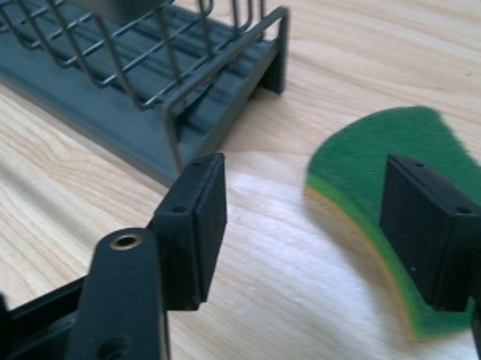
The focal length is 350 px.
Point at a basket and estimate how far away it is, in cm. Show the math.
Location: (123, 37)
Edges: (3, 82), (284, 82)
Size in the image = 284 - 3 = 281 px
Actual size ≈ 17.4 cm
Distance from the camera = focal length · actual size / size in the image = 350 · 17.4 / 281 = 21.7 cm
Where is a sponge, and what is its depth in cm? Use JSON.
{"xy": [406, 131], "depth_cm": 16.7}
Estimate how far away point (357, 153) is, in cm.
15.9
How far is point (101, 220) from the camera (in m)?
0.170
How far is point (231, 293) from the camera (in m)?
0.150
